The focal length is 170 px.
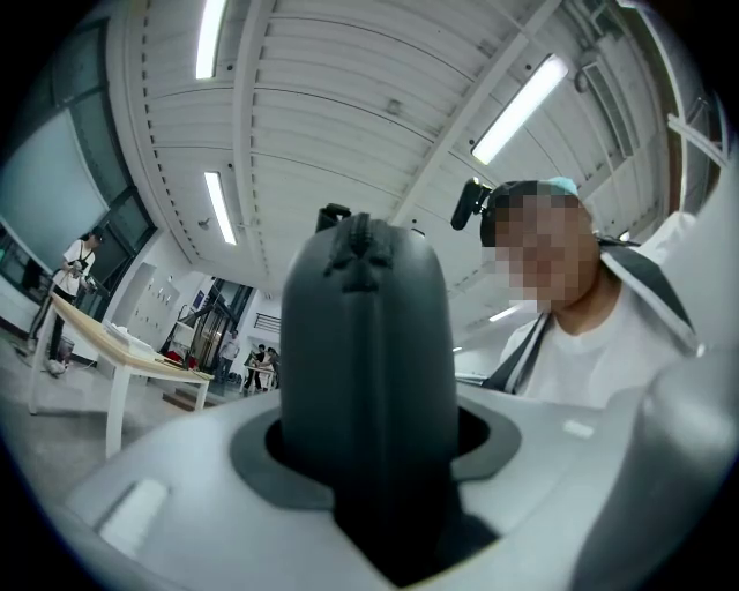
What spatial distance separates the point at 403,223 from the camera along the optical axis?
2.113m

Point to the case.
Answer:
[367,348]
